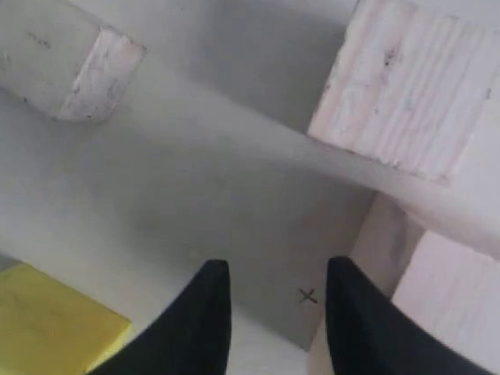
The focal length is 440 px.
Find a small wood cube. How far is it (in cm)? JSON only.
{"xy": [415, 69], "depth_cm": 13.6}
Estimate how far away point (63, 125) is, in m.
0.205
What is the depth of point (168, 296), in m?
0.206
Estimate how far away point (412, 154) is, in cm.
13.8
